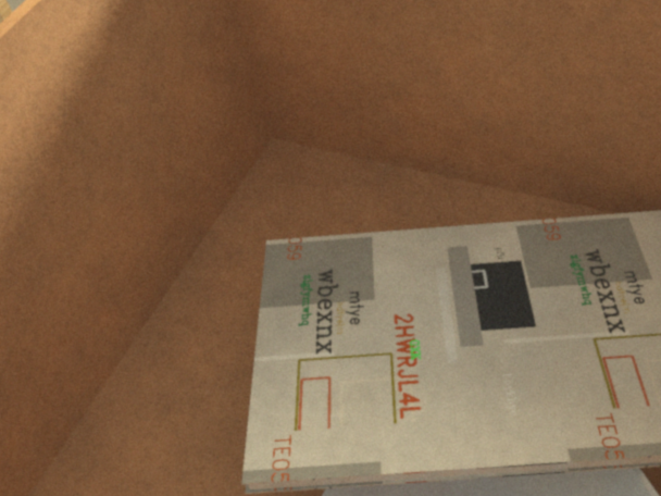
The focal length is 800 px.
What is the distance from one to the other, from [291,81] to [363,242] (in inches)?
5.78

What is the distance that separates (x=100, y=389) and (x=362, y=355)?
0.180 meters

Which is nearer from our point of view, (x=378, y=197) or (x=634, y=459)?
(x=634, y=459)

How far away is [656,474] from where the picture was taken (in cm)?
41.4

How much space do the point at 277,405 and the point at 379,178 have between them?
0.743ft

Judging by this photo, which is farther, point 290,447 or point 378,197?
point 378,197

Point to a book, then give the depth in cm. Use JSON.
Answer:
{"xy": [488, 356], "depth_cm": 41.4}

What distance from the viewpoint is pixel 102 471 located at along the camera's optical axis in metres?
0.467

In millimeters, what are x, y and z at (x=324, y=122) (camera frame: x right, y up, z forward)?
(-4, 92, 585)

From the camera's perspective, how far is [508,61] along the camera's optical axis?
472mm

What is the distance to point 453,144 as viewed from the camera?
54.5 centimetres

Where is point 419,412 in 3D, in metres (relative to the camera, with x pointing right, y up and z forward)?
(0.044, -0.082, 0.394)

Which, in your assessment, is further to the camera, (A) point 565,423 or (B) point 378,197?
(B) point 378,197

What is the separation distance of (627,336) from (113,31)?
0.319 metres

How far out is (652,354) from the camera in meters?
0.402

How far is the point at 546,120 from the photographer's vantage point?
0.493 metres

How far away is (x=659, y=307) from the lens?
423 mm

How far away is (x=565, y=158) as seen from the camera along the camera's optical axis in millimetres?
510
